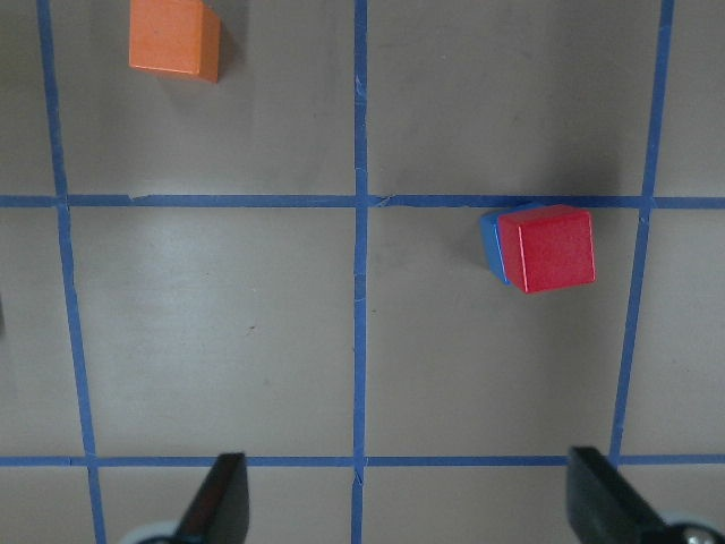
Is the fingertip distance to the red block at column 547, row 244 shorter than 45 cm? Write 1 for yes and 0 for no.
1
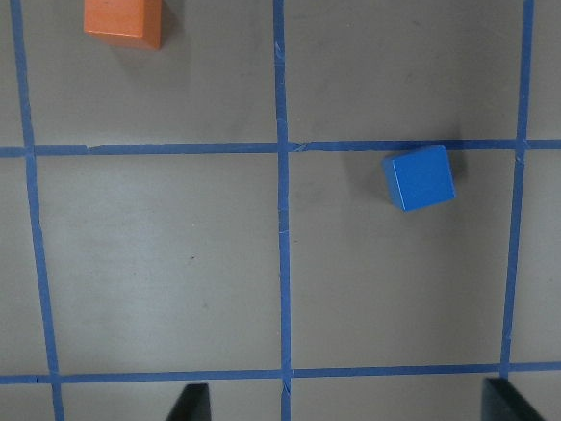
Is the fingertip distance to the blue block at column 420, row 181 shorter than 20 cm? Write 1 for yes and 0 for no.
0
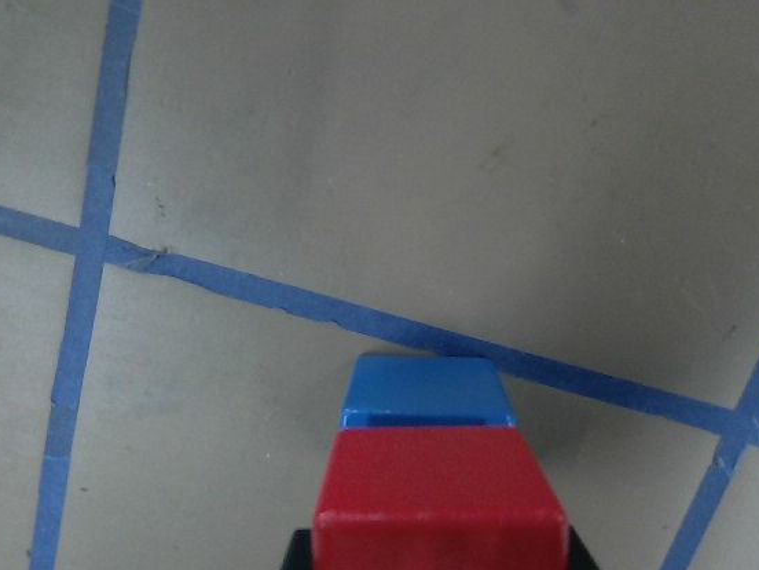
Is the fingertip distance to the red block at column 440, row 522 shorter than 5 cm? Write 1 for yes and 0 for no.
1
